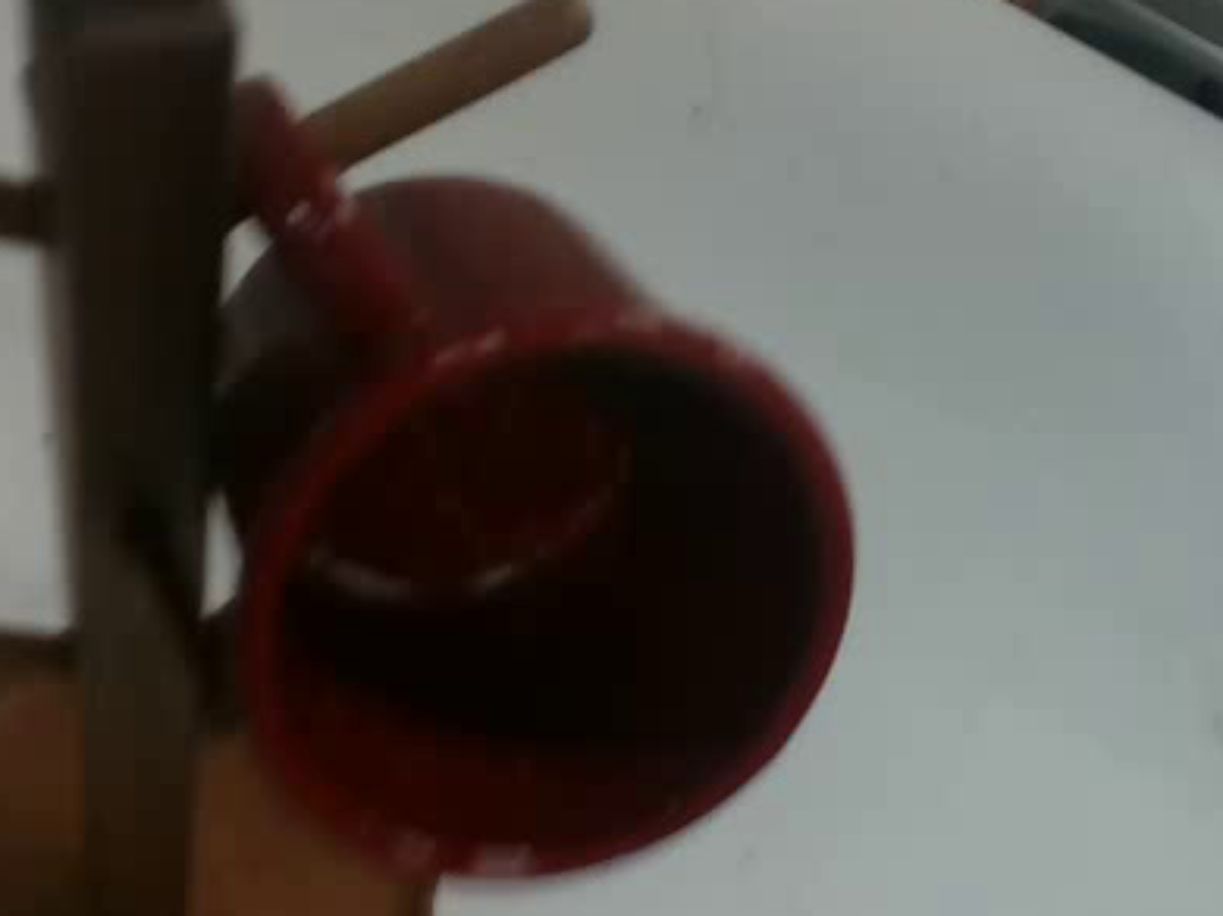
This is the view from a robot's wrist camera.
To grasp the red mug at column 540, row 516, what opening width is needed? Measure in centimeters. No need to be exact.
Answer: 11cm.
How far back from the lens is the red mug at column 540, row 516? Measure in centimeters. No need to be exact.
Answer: 38cm.
